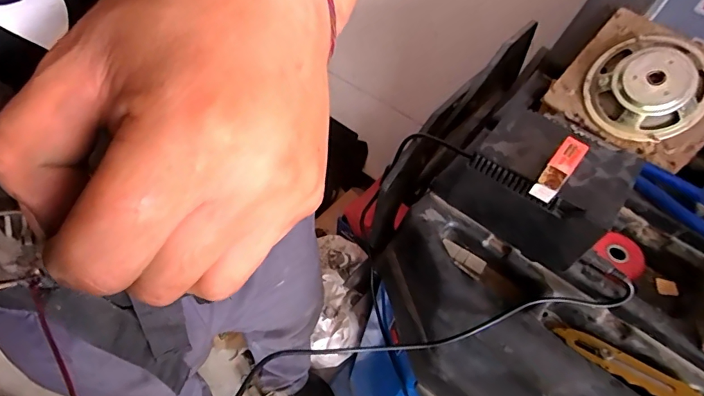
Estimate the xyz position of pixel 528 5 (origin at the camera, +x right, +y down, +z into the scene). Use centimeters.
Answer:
(32.2, -35.6, 88.3)

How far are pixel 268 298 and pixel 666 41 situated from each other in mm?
562

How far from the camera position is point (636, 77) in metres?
0.539

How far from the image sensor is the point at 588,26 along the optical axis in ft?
2.026

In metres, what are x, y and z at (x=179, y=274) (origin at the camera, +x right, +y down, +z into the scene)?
(-0.051, 0.023, 0.121)

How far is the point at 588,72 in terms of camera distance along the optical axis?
1.909 feet

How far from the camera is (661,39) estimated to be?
561 millimetres

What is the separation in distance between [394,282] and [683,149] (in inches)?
14.17

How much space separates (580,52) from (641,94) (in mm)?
96

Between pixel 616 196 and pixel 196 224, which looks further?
pixel 616 196

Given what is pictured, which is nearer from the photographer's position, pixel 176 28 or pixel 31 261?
pixel 176 28

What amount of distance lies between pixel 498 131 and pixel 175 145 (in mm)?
446

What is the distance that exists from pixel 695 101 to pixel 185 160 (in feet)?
1.991

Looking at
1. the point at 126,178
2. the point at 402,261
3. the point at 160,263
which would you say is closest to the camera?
the point at 126,178

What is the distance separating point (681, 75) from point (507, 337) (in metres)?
0.345

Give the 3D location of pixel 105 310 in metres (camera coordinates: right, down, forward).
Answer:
(-0.171, 0.078, 0.276)

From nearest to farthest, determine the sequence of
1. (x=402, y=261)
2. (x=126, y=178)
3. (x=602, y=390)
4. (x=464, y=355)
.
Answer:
(x=126, y=178) < (x=602, y=390) < (x=464, y=355) < (x=402, y=261)

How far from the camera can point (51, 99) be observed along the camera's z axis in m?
0.111

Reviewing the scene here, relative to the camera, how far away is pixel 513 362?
0.467 meters

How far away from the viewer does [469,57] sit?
3.283 feet

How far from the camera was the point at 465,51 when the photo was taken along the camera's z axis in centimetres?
100.1

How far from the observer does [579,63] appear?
1.934 feet

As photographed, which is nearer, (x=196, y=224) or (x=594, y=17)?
(x=196, y=224)
